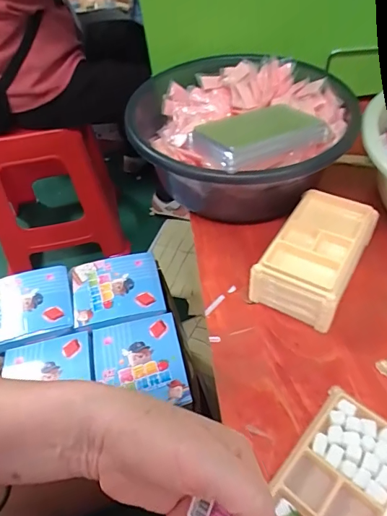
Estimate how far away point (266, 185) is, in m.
0.46
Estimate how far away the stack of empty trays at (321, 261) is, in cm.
42.1
